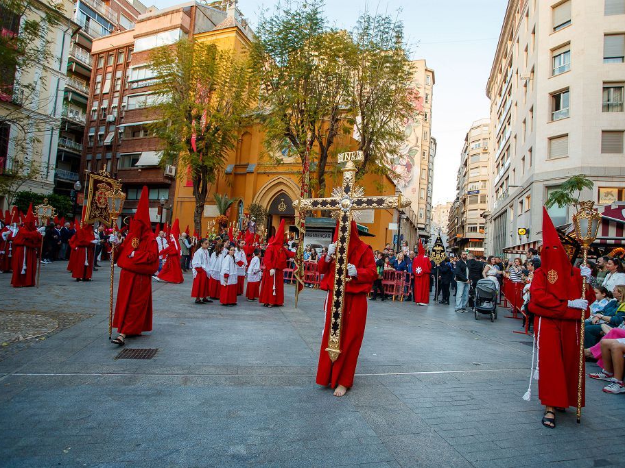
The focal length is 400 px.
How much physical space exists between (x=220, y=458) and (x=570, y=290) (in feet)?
14.0

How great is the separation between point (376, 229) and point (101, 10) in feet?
124

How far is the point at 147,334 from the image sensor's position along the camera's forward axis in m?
7.35

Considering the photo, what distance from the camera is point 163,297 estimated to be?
12.1m

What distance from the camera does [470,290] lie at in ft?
48.7

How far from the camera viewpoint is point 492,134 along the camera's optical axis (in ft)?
176

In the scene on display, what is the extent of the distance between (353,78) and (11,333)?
1921cm

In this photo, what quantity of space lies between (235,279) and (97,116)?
36.9m

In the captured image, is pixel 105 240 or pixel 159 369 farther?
pixel 105 240

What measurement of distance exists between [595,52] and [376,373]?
2679cm

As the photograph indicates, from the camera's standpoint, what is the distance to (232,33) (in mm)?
33902

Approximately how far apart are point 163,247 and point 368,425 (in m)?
13.1

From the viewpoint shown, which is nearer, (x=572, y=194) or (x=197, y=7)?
(x=572, y=194)

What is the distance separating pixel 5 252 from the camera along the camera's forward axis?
619 inches

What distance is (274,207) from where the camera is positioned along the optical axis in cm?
3176

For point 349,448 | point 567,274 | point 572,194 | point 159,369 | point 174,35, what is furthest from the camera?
point 174,35

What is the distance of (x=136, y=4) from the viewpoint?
49381mm

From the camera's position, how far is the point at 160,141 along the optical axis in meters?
35.0

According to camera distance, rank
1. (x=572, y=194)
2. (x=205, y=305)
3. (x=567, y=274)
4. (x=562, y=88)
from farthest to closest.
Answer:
(x=562, y=88)
(x=572, y=194)
(x=205, y=305)
(x=567, y=274)

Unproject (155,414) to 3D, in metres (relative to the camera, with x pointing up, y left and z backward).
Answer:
(-1.82, 1.57, -4.02)

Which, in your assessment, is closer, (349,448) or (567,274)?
(349,448)

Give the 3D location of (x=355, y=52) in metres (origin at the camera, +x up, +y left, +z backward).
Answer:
(9.56, -2.25, -20.78)

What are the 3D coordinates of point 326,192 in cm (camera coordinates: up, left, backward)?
(273, -93, -2625)
